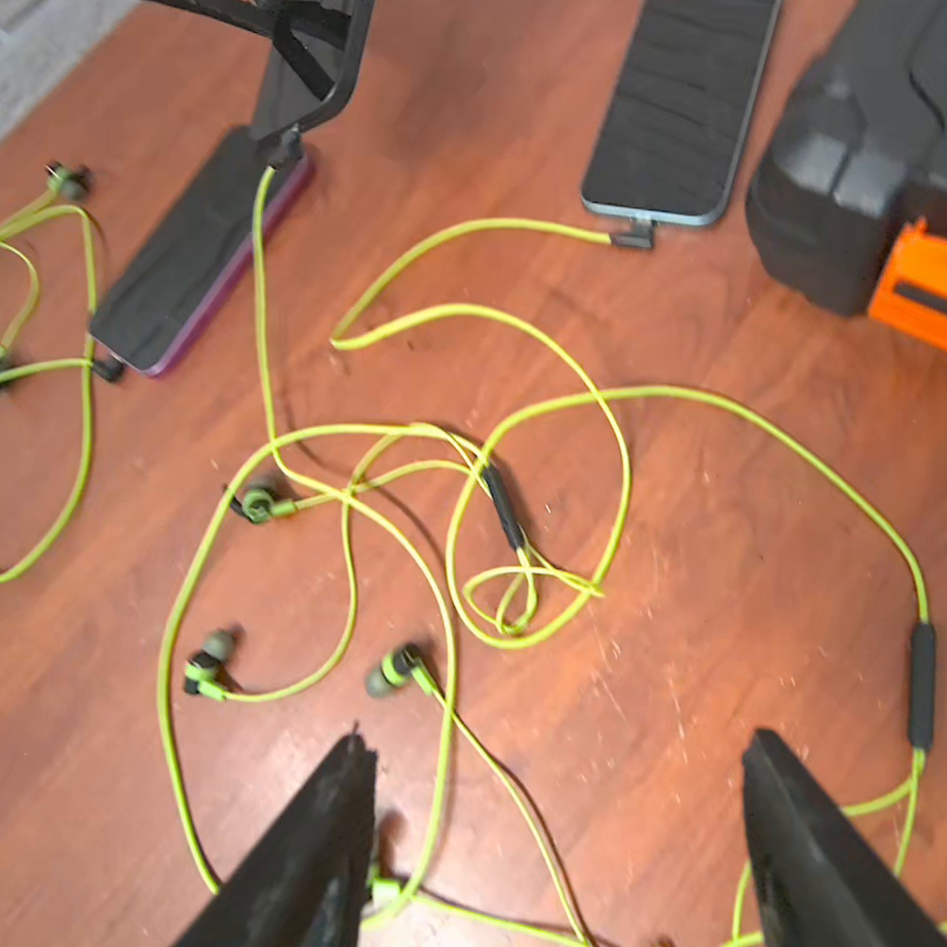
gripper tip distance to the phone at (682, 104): 11 inches
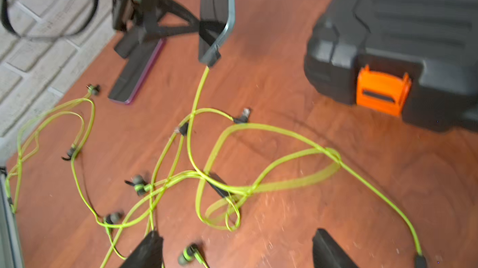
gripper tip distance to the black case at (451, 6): 8 inches
